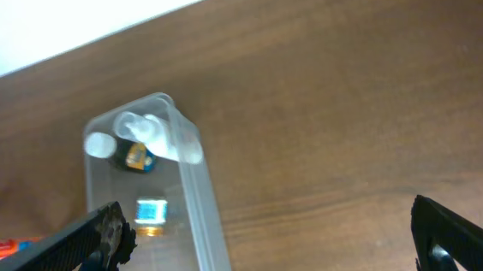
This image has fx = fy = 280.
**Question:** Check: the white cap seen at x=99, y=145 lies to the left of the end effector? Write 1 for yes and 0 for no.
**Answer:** 1

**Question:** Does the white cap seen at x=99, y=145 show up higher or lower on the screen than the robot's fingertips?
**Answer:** higher

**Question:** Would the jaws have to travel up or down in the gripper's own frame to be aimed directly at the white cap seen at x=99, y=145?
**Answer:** down

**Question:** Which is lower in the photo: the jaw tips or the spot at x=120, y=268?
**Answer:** the spot at x=120, y=268

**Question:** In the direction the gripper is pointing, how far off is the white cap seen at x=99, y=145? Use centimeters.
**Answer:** around 22.3 centimeters

